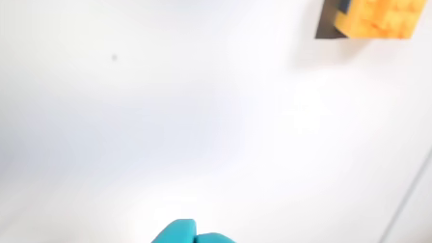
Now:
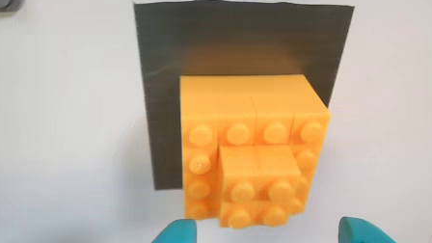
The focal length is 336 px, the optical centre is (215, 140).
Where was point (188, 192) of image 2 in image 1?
[370, 8]
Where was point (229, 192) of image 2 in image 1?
out of view
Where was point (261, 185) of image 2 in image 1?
out of view
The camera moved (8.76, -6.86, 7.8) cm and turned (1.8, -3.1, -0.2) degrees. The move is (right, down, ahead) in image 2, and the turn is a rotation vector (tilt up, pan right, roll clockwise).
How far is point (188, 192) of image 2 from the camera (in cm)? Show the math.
Match in image 1: (370, 8)
Lens distortion: small
Corrected for the turn = (370, 8) rotated by (-1.8, 3.1, 0.2) degrees = (391, 17)
Parallax in x = 391 - 188 = 203 px
Pixels from centre = 391 - 215 = 176 px
Depth = (focal length × move right - pixels from centre × move ahead) / parallax = (336 × 8.76 - 176 × 7.8) / 203 = (2943.36 - 1372.8) / 203 = 1570.56 / 203 = 7.7 cm
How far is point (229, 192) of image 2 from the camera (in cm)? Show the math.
Match in image 1: out of view, so can't triangulate
Depth by eye ≈ 6.8 cm
